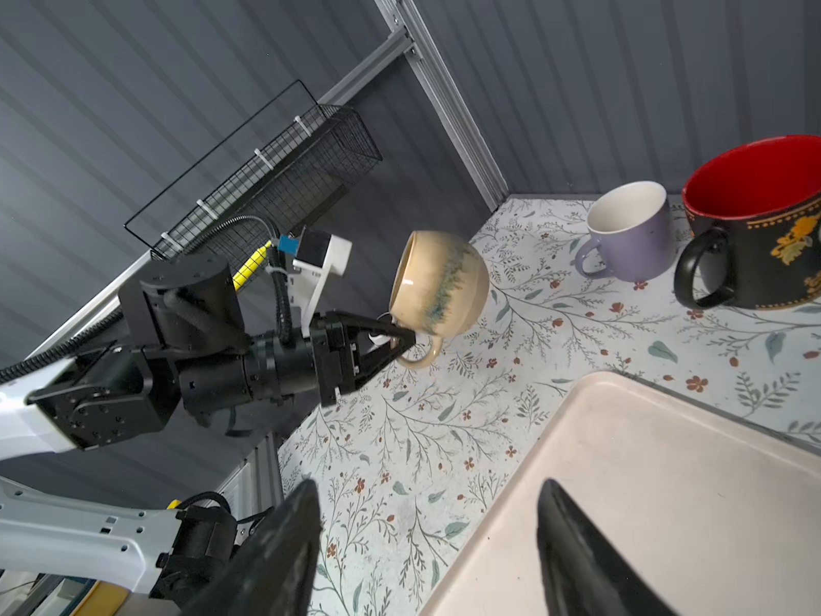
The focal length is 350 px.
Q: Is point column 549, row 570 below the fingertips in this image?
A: yes
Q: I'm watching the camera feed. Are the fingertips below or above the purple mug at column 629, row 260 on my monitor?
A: below
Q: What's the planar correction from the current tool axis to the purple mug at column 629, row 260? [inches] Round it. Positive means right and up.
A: (9, -2)
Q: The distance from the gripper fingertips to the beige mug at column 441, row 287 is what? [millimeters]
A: 237
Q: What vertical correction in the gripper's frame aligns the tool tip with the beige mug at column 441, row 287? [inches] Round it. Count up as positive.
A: -2
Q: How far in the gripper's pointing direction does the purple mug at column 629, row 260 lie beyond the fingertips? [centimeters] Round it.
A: 32
